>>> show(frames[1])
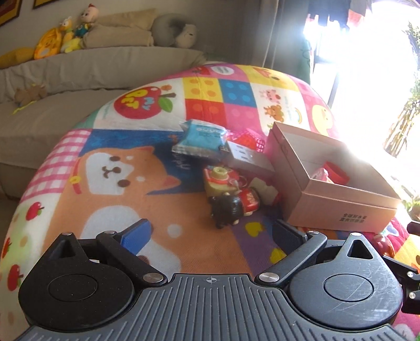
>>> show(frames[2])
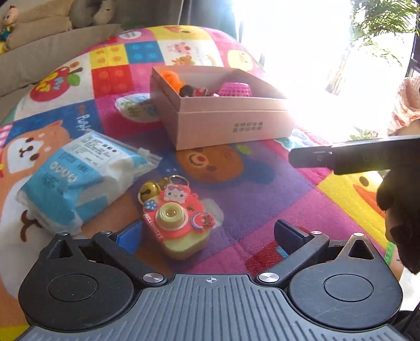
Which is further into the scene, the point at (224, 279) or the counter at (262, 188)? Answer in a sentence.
Out of the point at (224, 279) and the counter at (262, 188), the one further from the camera is the counter at (262, 188).

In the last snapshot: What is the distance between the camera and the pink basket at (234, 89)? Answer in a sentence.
The depth of the pink basket at (234, 89) is 32 centimeters.

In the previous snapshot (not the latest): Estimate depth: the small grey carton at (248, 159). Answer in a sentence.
From where the picture was taken, the small grey carton at (248, 159) is about 27 centimeters away.

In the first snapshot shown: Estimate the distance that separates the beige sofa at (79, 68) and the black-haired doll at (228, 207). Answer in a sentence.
The distance of the beige sofa at (79, 68) from the black-haired doll at (228, 207) is about 128 centimeters.

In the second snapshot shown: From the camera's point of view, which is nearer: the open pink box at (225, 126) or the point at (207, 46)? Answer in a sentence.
Of the point at (207, 46) and the open pink box at (225, 126), the one nearer the lens is the open pink box at (225, 126).

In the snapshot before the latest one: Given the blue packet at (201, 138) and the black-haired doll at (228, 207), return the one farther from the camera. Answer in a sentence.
Comparing the blue packet at (201, 138) with the black-haired doll at (228, 207), the object at greater depth is the blue packet.

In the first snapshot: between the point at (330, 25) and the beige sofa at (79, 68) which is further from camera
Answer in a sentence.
Of the two, the point at (330, 25) and the beige sofa at (79, 68), the farther is the point at (330, 25).

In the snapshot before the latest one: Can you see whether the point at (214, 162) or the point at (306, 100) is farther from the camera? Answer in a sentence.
Between the point at (214, 162) and the point at (306, 100), the greater distance from the camera belongs to the point at (306, 100).

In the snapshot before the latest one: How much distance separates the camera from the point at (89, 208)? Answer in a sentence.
The distance from the camera to the point at (89, 208) is 19 centimeters.

